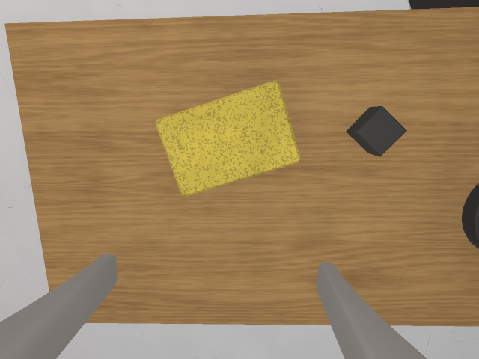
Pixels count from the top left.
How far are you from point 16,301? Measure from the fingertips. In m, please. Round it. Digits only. 0.34
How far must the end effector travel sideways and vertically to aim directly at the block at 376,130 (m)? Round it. right by 0.12 and up by 0.05
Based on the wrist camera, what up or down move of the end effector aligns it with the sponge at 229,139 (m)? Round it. up by 0.04
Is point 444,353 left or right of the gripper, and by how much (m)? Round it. right by 0.23
